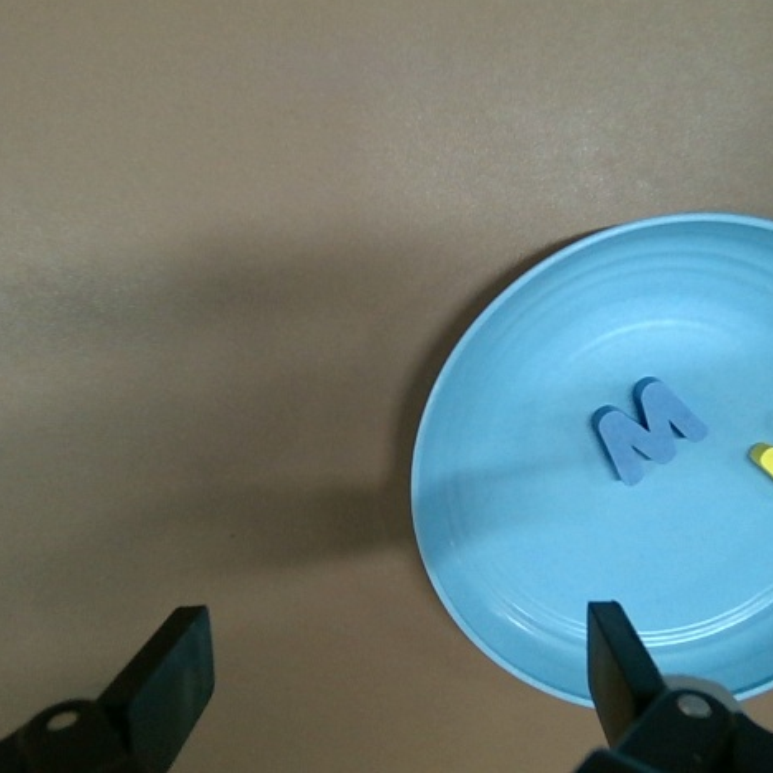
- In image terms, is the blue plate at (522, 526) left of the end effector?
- No
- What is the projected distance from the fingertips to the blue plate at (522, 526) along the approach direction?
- Approximately 9.4 cm
